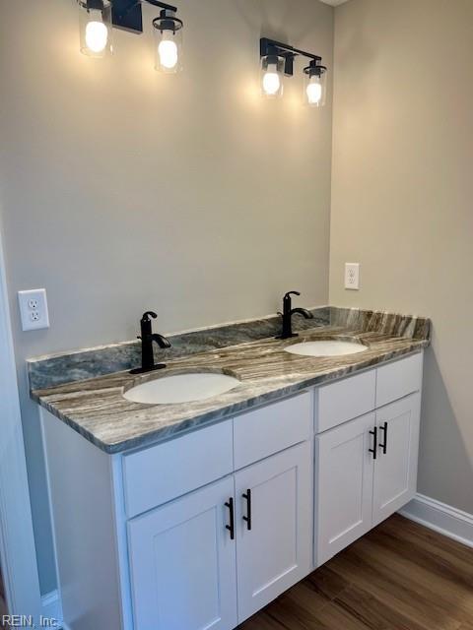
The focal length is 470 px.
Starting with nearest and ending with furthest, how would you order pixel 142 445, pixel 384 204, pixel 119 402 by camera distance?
pixel 142 445
pixel 119 402
pixel 384 204

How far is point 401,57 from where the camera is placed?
1930 millimetres

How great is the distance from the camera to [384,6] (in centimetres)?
195

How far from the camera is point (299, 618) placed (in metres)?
1.60

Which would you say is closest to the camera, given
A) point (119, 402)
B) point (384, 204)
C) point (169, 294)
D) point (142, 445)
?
point (142, 445)

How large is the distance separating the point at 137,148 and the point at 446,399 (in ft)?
5.17

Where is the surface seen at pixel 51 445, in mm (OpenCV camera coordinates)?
(-554, 391, 1406)

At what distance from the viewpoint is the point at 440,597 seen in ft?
5.50

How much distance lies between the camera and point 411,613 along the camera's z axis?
1.61 meters

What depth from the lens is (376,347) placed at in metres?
1.87

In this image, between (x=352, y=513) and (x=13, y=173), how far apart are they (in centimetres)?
162

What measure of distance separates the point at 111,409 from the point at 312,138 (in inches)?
60.6

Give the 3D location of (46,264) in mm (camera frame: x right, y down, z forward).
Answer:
(-579, -155, 1432)

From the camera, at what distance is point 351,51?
2.10 metres

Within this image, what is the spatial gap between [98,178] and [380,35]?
1377 millimetres

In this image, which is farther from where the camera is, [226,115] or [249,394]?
[226,115]

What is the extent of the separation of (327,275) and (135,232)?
1.07 metres

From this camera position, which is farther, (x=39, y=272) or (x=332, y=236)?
(x=332, y=236)

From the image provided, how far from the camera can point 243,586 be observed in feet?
4.61

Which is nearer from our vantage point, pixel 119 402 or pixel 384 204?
pixel 119 402

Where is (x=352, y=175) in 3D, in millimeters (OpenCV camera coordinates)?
(535, -644, 2166)

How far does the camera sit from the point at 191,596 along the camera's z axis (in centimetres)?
127

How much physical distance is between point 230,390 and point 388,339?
3.03ft
